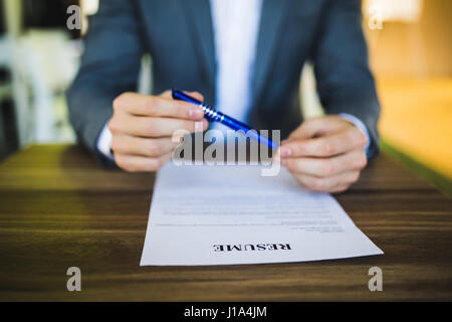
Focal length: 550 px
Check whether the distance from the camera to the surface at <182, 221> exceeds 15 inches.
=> Yes
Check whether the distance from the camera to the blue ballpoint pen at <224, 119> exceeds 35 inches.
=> No
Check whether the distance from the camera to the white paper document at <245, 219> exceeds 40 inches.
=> No
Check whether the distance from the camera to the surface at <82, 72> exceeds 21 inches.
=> Yes
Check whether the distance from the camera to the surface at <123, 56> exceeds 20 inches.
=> Yes
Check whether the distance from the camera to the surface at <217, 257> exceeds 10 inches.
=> Yes
